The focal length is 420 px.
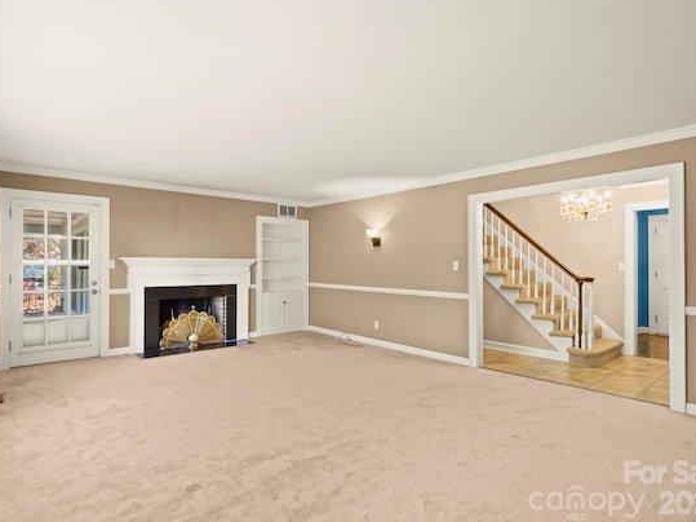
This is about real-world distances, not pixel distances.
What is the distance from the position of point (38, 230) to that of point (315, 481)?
4.89m

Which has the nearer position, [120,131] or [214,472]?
[214,472]

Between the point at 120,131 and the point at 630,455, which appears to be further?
the point at 120,131

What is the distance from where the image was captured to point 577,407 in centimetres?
382

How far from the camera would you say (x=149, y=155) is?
460 cm

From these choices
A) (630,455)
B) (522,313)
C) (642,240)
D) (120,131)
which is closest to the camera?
(630,455)

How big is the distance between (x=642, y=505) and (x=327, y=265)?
5.73m

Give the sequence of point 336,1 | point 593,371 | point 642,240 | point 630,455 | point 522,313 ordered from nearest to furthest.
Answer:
point 336,1 < point 630,455 < point 593,371 < point 522,313 < point 642,240

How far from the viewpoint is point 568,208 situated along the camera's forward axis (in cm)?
636

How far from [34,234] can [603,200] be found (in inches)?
305

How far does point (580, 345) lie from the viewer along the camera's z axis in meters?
5.61

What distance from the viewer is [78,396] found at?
4.01m

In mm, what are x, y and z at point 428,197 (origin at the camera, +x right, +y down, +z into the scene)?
(1104, -883, 5878)

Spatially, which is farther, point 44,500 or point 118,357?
point 118,357

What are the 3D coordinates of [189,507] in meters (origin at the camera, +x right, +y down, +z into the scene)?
(-0.83, 1.29, 2.22)

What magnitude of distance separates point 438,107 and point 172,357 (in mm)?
4567

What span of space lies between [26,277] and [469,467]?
5.44 m

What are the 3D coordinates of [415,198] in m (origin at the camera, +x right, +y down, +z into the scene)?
(0.95, -0.89, 6.06)

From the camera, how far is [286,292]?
7.61 metres

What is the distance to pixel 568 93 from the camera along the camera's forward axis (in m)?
2.95

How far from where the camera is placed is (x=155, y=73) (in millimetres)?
2632

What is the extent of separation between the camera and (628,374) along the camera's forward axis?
5.03m

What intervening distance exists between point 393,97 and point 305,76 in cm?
68
